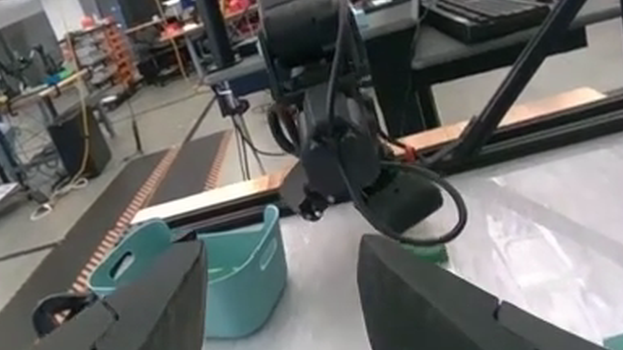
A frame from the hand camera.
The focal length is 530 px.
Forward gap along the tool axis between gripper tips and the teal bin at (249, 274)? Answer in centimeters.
34.4 cm

